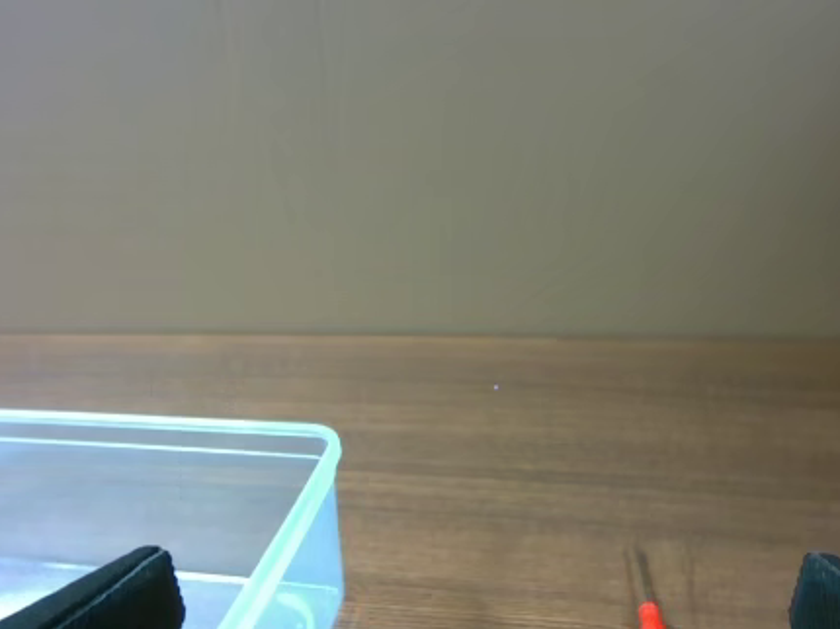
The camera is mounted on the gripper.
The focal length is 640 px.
1. Need to know: does aligning with the container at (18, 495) require a leftward move of the jaws?
yes
2. How far ahead of your fingertips is the container, counting only the way the gripper faces in mm? Reply in plain English.
The container lies ahead of the gripper tips, along the gripper axis, by 223 mm.
